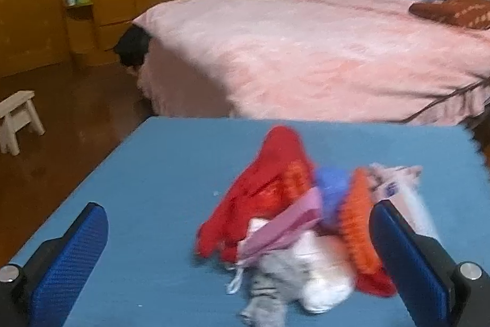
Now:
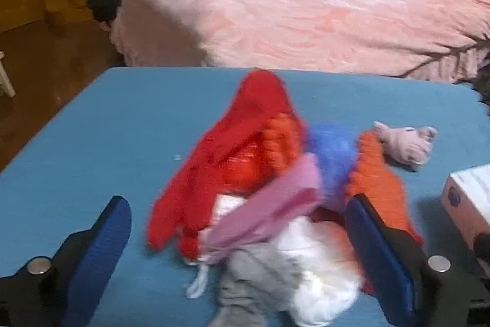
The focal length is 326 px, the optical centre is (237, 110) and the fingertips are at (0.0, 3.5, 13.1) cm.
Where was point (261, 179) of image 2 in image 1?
[281, 206]
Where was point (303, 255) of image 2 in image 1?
[311, 258]
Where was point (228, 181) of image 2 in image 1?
[258, 208]
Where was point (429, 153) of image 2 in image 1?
[415, 186]
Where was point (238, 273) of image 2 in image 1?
[266, 269]
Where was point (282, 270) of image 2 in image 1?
[296, 267]
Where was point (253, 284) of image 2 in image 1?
[276, 277]
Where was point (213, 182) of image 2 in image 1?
[247, 209]
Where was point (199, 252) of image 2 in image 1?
[237, 258]
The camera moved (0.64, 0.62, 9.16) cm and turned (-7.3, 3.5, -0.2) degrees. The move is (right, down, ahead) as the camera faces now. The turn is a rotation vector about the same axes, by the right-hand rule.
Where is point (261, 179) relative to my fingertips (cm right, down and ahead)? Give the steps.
In image 1: (281, 206)
Lens distortion: too large to triangulate
Depth by eye ≈ 21.3 cm
Right of the camera = (x − centre x) × depth ÷ focal length = (261 − 237) × 21.3 ÷ 326 = 1.6 cm
Down from the camera = (y − centre y) × depth ÷ focal length = (179 − 110) × 21.3 ÷ 326 = 4.5 cm
Offset = (right, down, depth) − fingertips = (1.6, 4.5, 21.3) − (0.0, 3.5, 13.1) = (1.6, 1.0, 8.2) cm
Is that point where the fingertips would close? no
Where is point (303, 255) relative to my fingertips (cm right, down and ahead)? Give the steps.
In image 1: (311, 258)
Lens distortion: too large to triangulate
Depth by eye ≈ 18.2 cm
Right of the camera ≈ 4.0 cm
Down from the camera ≈ 8.8 cm
Offset = (right, down, depth) − fingertips = (4.0, 8.8, 18.2) − (0.0, 3.5, 13.1) = (4.0, 5.3, 5.1) cm
Is that point where the fingertips would close? no
